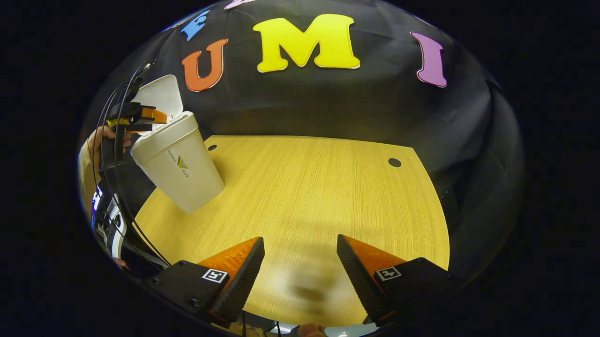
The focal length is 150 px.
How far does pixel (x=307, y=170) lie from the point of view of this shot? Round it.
I'd estimate 48 cm.
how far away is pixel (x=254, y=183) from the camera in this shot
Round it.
Somewhere near 45 cm.
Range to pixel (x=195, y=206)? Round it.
Its depth is about 36 cm.
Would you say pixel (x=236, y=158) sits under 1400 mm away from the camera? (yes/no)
yes
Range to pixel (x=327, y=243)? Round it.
30 cm, roughly.
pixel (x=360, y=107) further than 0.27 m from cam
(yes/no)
yes
